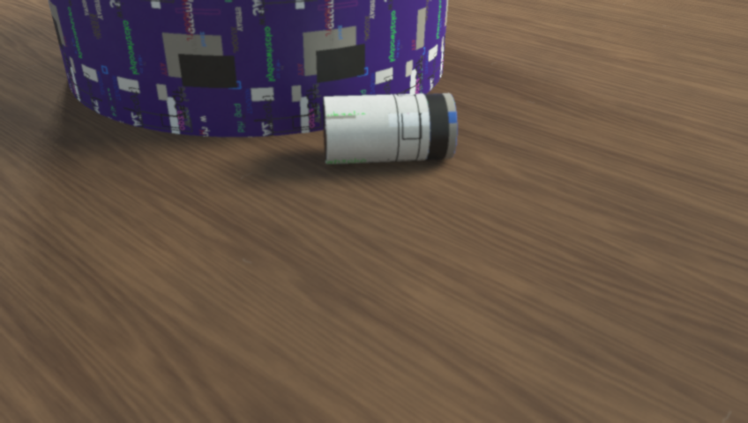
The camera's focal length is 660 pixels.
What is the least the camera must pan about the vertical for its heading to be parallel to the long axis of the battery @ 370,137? 83°
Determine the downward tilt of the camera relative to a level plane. 32°
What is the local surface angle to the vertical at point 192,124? 0°
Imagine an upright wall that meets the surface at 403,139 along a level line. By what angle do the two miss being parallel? 5°
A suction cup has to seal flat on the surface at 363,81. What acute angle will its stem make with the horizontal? 0°
